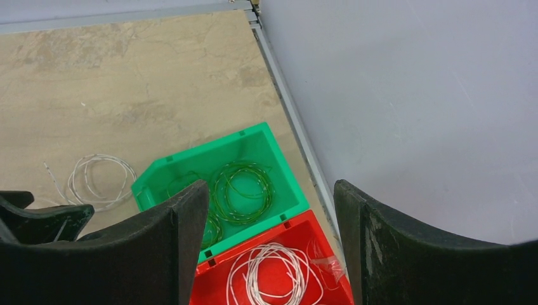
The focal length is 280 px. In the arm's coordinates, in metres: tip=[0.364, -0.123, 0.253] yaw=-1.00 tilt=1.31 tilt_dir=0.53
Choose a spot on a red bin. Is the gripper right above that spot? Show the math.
Red bin: pixel (216, 279)
Spot straight below the gripper: (249, 230)
Offset right in the picture ≈ -0.033 m
Offset up in the picture ≈ -0.051 m
Picture right, in the arm's axes = (cos(yaw), sin(yaw)) = (cos(-1.00), sin(-1.00)) = (0.540, -0.841)
Picture up, in the arm's axes = (-sin(yaw), cos(yaw)) = (0.841, 0.540)
Move = offset right * picture right + offset up * picture up = -0.033 * (0.540, -0.841) + (-0.051) * (0.841, 0.540) = (-0.061, 0.000) m
New position = tip + move = (0.364, -0.123) + (-0.061, 0.000) = (0.303, -0.123) m
Length of the move = sqrt((-0.061)^2 + 0.000^2) = 0.061 m
Lined up (within 0.02 m)? 0.061 >= 0.02, so no
